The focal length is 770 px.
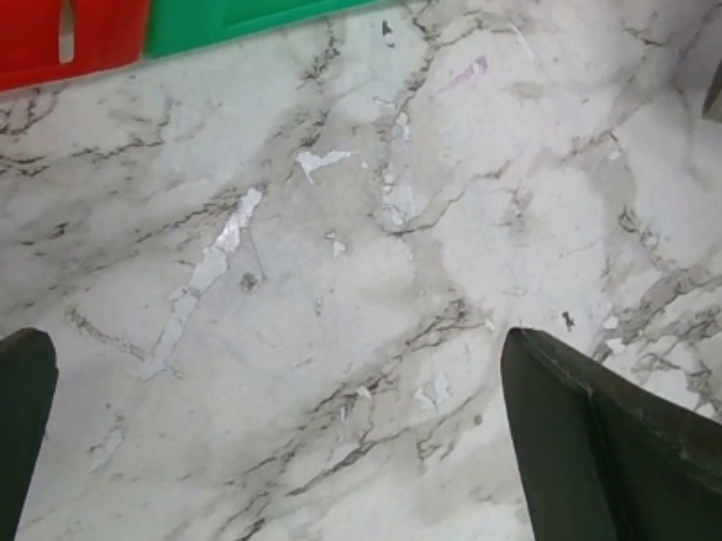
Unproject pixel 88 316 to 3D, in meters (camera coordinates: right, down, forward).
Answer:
(-0.069, 0.012, 0.193)

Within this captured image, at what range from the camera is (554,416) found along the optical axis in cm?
12.2

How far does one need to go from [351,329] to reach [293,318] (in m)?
0.021

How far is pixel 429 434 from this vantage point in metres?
0.271

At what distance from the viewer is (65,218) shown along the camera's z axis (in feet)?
0.608

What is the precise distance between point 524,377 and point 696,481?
58mm

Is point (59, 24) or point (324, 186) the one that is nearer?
point (59, 24)

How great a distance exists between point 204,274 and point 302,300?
0.033 metres

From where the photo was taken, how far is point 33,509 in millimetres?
195

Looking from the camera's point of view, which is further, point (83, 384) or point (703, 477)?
point (83, 384)

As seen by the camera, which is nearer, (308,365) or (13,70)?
(13,70)

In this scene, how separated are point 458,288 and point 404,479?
68 millimetres

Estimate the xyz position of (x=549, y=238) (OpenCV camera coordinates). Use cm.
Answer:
(6.8, -1.2, 28.5)

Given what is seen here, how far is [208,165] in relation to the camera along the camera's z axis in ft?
0.669

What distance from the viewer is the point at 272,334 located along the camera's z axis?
22.6 centimetres

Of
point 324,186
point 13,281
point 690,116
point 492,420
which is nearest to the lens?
point 13,281

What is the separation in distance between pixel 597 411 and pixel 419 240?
0.149 m

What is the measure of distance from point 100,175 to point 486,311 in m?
0.144

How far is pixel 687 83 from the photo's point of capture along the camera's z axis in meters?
0.314

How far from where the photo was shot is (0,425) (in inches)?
4.70

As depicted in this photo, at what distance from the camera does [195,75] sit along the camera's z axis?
19.7 cm

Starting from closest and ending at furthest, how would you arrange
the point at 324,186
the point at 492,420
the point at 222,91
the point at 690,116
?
the point at 222,91 < the point at 324,186 < the point at 492,420 < the point at 690,116

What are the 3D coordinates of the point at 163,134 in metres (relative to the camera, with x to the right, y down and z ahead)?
(-0.051, -0.035, 0.195)
